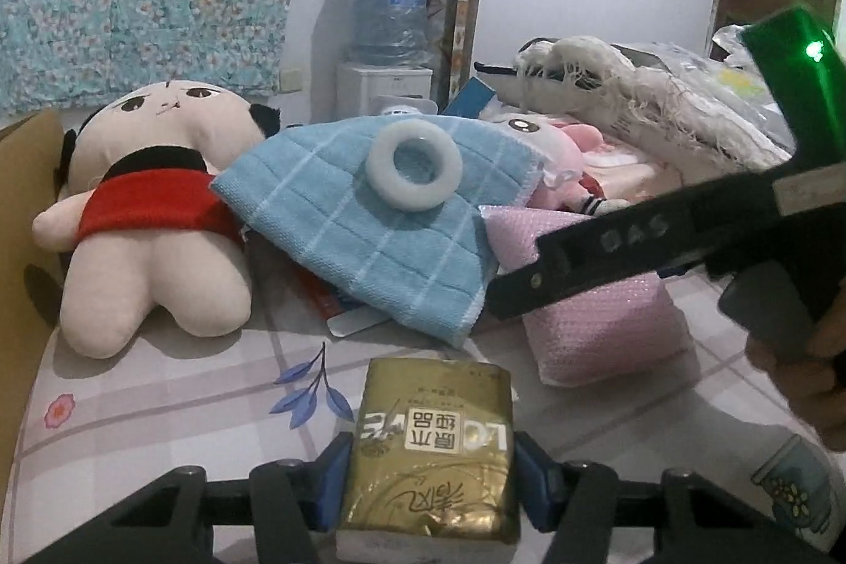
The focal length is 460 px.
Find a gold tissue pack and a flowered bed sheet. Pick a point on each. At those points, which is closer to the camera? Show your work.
Gold tissue pack: at (434, 456), depth: about 12.1 cm
Flowered bed sheet: at (182, 406), depth: about 17.5 cm
Compare the depths: 12.1 < 17.5
Answer: gold tissue pack
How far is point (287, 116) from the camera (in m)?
1.434
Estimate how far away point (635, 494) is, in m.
0.088
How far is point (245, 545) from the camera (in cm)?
13.2
